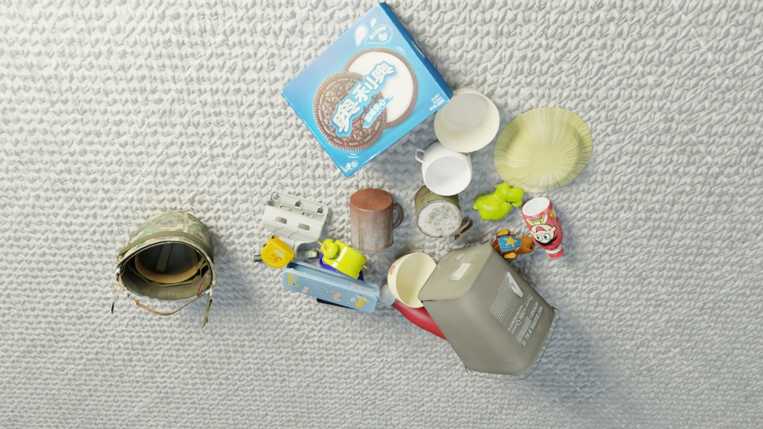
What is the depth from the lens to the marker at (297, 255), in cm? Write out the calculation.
Edges: (252, 259), (318, 253)
True size across the line of sight ~ 14.7 cm
Size in the image = sqrt((318 - 252)**2 + (259 - 253)**2) = 66 px
Focal length ~ 550 px
Distance = focal length * true size / size in the image = 550 * 14.7 / 66 = 122.5 cm
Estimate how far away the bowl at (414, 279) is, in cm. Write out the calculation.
Edges: (423, 252), (406, 305)
True size across the line of sight ~ 12.1 cm
Size in the image = sqrt((423 - 406)**2 + (305 - 252)**2) = 56 px
Distance = focal length * true size / size in the image = 550 * 12.1 / 56 = 118.8 cm
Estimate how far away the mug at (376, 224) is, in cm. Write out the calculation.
Edges: (374, 188), (374, 253)
True size across the line of sight ~ 13.4 cm
Size in the image = 253 - 188 = 65 px
Distance = focal length * true size / size in the image = 550 * 13.4 / 65 = 113.4 cm
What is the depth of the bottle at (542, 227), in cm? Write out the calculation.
Edges: (531, 198), (559, 257)
True size across the line of sight ~ 13.3 cm
Size in the image = sqrt((559 - 531)**2 + (257 - 198)**2) = 65 px
Distance = focal length * true size / size in the image = 550 * 13.3 / 65 = 112.5 cm
